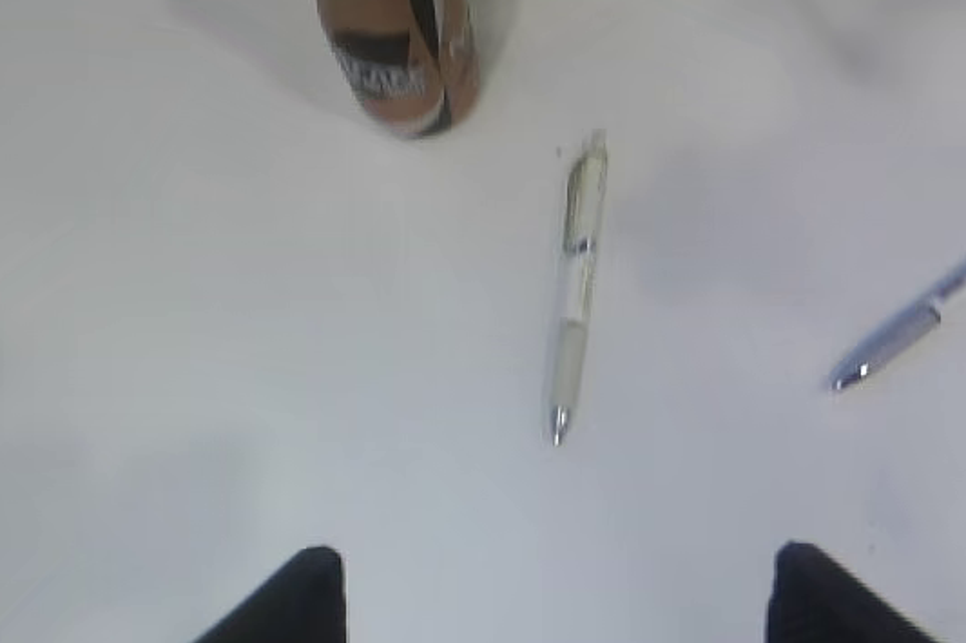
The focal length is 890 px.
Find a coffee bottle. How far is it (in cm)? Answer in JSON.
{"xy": [394, 40], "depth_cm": 33.3}
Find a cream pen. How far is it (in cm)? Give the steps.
Location: (579, 287)
Edges: (560, 445), (591, 135)
Apparent size = sqrt((591 - 560)^2 + (445 - 135)^2) = 312 px
Real size: about 14.4 cm
Depth = focal length * real size / apparent size = 890 * 14.4 / 312 = 41.1 cm
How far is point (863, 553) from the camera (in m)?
0.372
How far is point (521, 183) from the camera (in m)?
0.406
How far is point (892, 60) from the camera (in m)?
0.415
